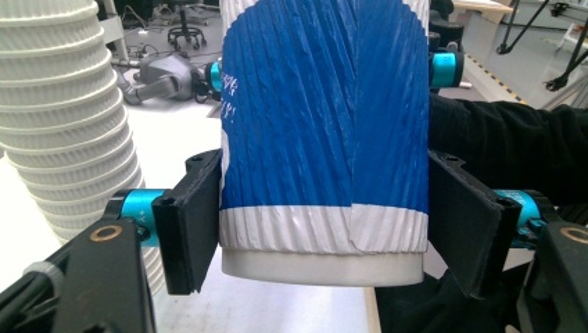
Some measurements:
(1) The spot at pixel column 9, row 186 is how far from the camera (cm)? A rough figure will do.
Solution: 43 cm
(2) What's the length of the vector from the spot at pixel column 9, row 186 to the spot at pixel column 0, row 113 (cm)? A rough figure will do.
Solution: 35 cm
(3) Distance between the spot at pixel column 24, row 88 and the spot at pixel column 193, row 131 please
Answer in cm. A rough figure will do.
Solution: 42 cm
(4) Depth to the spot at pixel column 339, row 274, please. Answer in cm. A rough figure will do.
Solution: 7 cm
